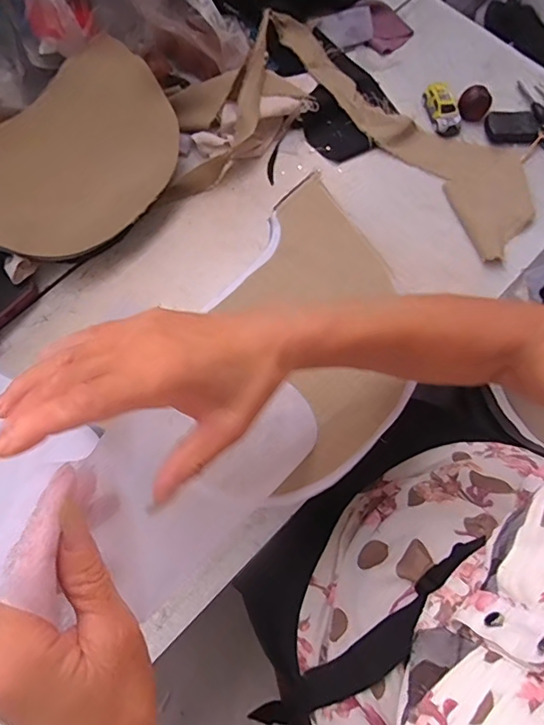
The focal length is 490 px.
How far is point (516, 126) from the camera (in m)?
0.549
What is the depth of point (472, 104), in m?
0.546
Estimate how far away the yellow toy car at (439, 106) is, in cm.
56.0
